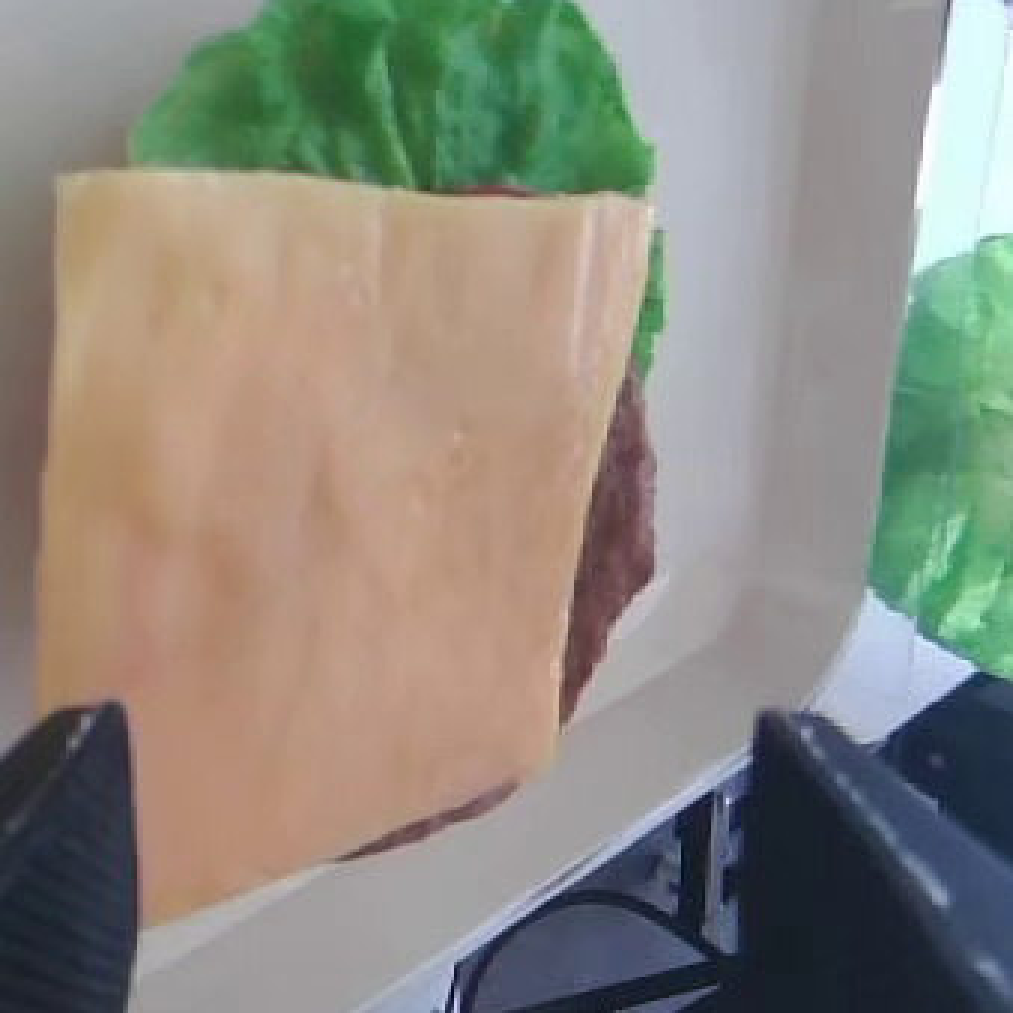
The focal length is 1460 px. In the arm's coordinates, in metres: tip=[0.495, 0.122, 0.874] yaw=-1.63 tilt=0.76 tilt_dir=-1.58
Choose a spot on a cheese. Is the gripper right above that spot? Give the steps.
Cheese: at (327, 440)
Where the gripper would land: (136, 596)
Error right in the picture ≈ 0.025 m
Error up in the picture ≈ 0.012 m
Picture right, in the arm's axes = (cos(yaw), sin(yaw)) = (cos(-1.63), sin(-1.63)) = (-0.059, -0.998)
Picture up, in the arm's axes = (-sin(yaw), cos(yaw)) = (0.998, -0.059)
Move = error right × picture right + error up × picture up = 0.025 × (-0.059, -0.998) + 0.012 × (0.998, -0.059) = (0.011, -0.026) m
Target = tip + move = (0.495, 0.122) + (0.011, -0.026) = (0.506, 0.096) m
Distance to move = √(0.011² + (-0.026)²) = 0.028 m
Lined up (within 0.02 m)? 0.028 ≥ 0.02, so no
